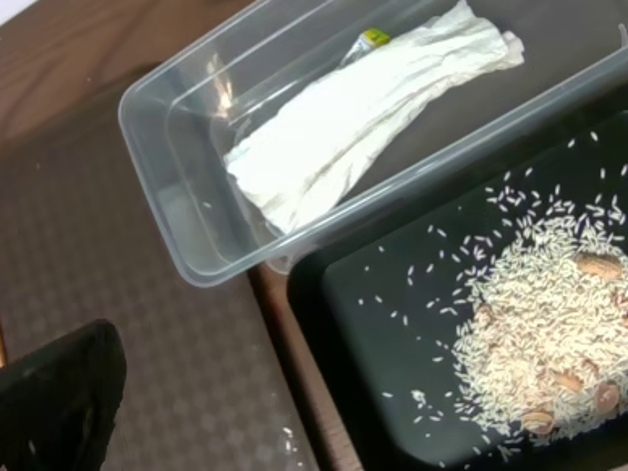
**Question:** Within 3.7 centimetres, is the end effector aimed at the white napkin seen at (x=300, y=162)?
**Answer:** No

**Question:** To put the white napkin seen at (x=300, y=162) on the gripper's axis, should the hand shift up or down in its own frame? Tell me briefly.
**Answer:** Move the gripper down.

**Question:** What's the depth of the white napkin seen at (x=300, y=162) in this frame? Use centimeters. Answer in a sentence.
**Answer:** Along the camera's viewing axis, the white napkin seen at (x=300, y=162) is 35.0 centimetres out.

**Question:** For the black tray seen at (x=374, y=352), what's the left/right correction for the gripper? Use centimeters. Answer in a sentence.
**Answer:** I need to move sideways to line up with the black tray seen at (x=374, y=352), and the move is 0.2 centimetres to the left.

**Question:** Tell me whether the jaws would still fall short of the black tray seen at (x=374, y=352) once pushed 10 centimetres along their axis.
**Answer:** Yes

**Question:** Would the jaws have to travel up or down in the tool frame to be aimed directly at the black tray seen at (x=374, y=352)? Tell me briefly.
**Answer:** It's down.

